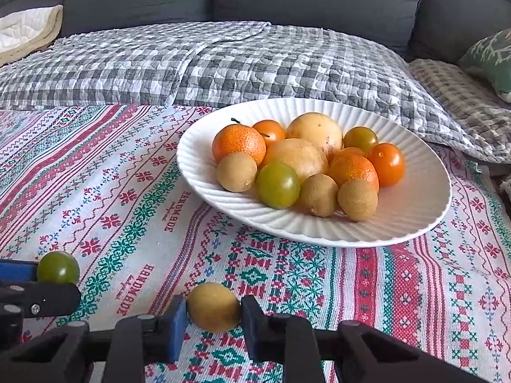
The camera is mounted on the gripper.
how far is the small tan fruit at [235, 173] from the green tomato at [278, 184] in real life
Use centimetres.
2.7 cm

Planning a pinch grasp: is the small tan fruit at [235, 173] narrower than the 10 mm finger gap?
no

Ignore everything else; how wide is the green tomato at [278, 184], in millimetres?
My estimate is 28 mm.

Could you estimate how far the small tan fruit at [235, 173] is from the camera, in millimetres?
195 mm, roughly.

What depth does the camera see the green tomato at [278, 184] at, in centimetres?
Roughly 19.2 cm from the viewpoint.

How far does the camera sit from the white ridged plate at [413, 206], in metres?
0.185 m or so.

